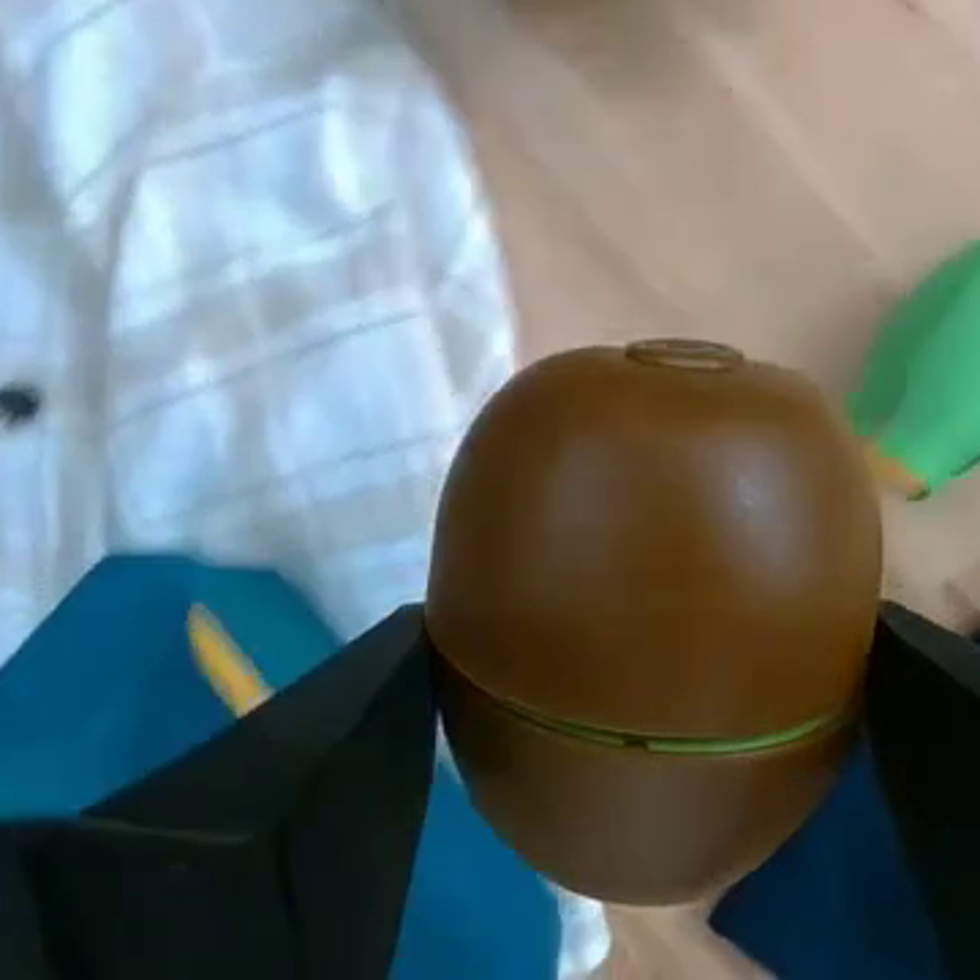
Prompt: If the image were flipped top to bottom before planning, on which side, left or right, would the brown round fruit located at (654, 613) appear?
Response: right

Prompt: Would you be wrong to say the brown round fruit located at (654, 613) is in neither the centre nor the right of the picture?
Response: yes

